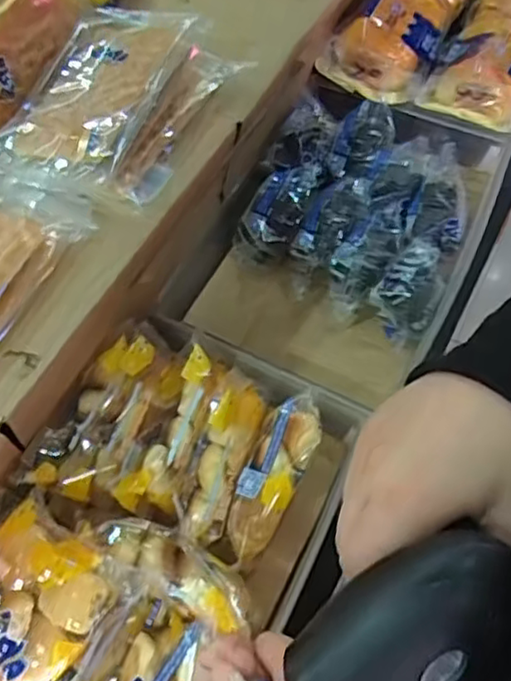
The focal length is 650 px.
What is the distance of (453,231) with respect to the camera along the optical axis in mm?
561

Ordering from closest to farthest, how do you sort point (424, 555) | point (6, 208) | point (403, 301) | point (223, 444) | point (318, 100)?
point (424, 555) → point (6, 208) → point (223, 444) → point (403, 301) → point (318, 100)

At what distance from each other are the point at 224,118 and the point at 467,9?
338 millimetres

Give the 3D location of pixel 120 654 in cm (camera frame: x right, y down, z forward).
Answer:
(-8.3, 19.3, 42.0)

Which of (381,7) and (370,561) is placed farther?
(381,7)

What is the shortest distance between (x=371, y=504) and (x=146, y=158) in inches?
11.09

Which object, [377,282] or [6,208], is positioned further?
[377,282]

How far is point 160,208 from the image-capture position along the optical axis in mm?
424

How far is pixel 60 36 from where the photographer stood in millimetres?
461

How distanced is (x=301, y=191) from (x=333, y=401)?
202 millimetres

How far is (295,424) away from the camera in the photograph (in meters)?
0.466

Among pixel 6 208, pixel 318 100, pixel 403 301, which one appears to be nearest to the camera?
pixel 6 208

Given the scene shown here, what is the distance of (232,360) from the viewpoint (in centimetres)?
49.7

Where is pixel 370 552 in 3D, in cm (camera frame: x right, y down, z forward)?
(4.3, 8.0, 25.2)

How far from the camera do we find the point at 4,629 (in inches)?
15.06

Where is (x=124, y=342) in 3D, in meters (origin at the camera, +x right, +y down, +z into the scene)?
(-0.096, 0.001, 0.482)

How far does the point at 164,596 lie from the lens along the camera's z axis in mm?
424

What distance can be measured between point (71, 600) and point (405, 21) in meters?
0.554

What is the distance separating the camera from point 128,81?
425mm

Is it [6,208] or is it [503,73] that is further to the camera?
[503,73]

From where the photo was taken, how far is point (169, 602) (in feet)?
1.391

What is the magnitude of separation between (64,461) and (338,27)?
17.83 inches
